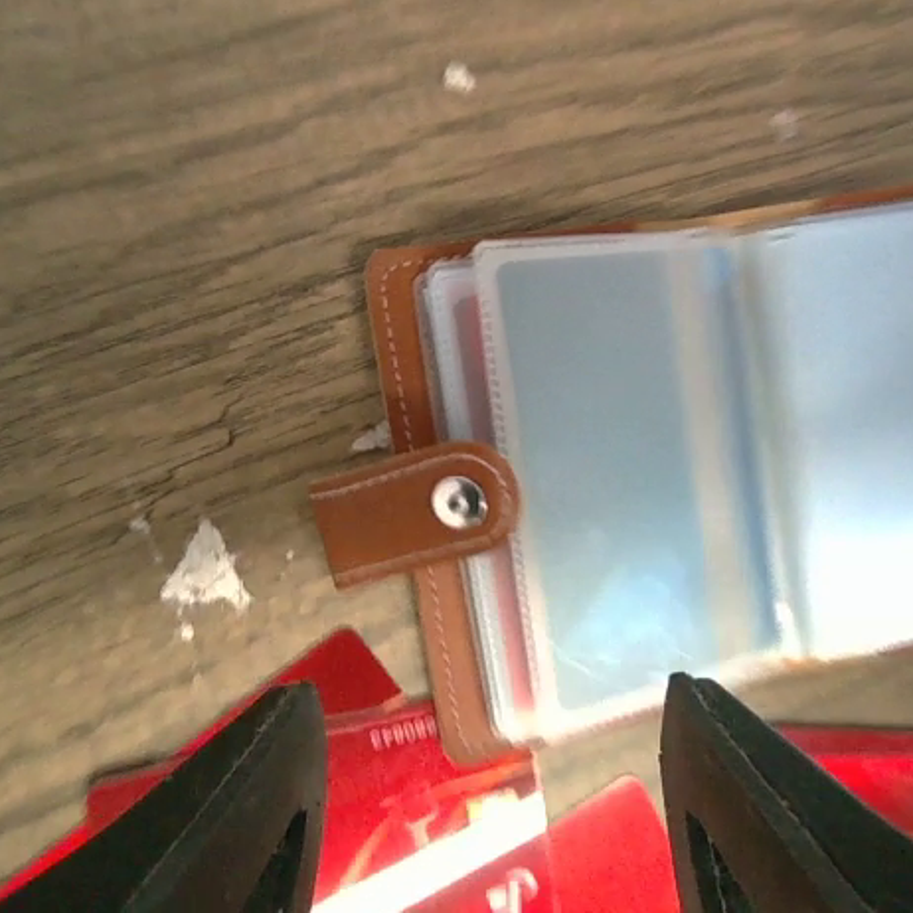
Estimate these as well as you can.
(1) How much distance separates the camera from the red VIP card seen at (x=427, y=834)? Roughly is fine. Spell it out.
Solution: sixteen centimetres
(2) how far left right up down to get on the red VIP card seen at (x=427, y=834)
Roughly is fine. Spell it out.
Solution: left: one centimetre, down: seven centimetres
